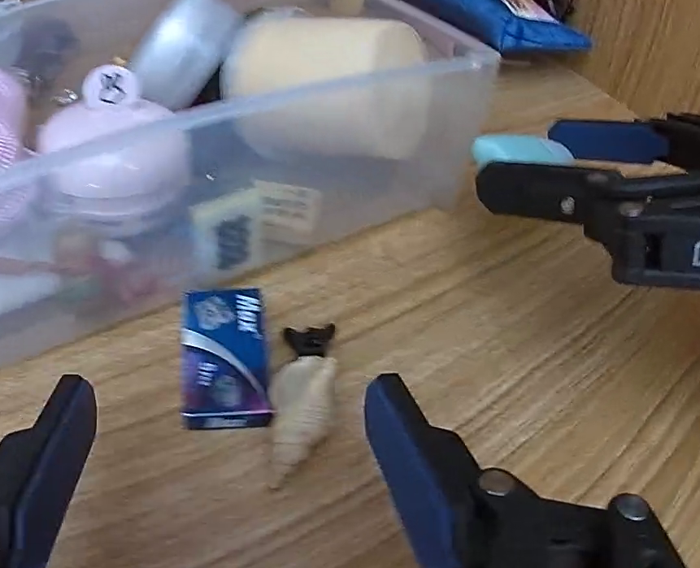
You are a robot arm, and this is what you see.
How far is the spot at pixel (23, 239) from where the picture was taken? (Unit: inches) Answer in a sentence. The spot at pixel (23, 239) appears at a camera distance of 4.3 inches.
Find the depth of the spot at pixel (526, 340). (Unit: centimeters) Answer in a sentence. The spot at pixel (526, 340) lies at roughly 18.3 centimeters from the camera.
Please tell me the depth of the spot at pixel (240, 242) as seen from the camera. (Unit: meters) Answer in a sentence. Measured from the camera, the spot at pixel (240, 242) is 0.165 meters away.
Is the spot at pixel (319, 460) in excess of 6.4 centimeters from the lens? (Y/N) Y
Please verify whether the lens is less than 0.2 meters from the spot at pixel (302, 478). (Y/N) Y
